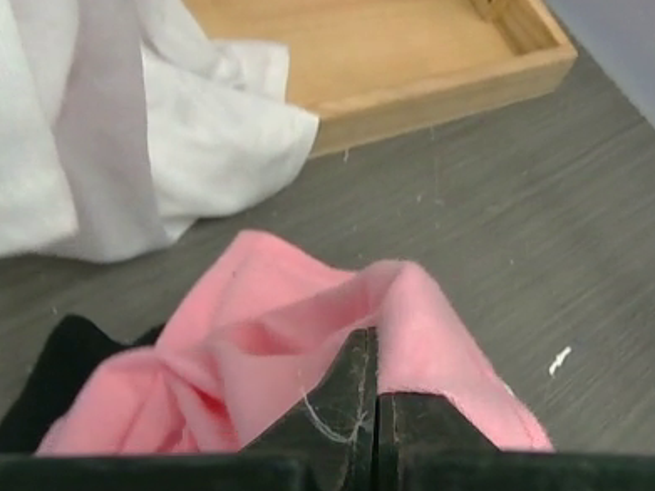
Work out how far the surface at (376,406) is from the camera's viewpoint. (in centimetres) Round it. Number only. 10
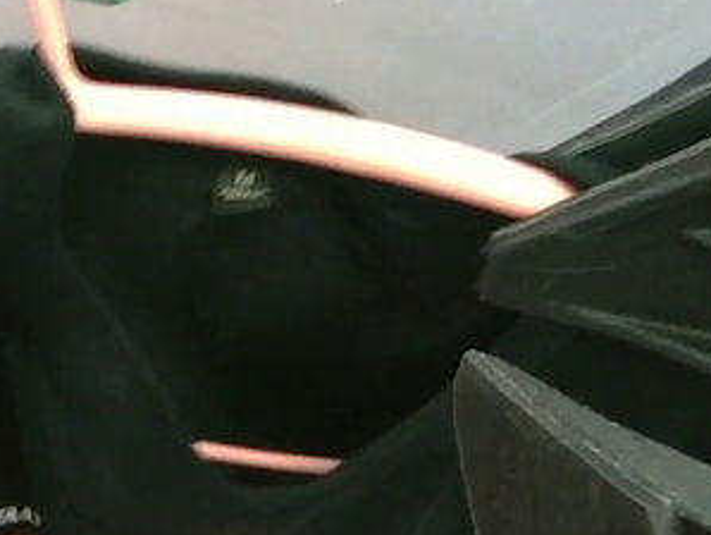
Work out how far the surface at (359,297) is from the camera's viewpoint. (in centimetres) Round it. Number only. 22
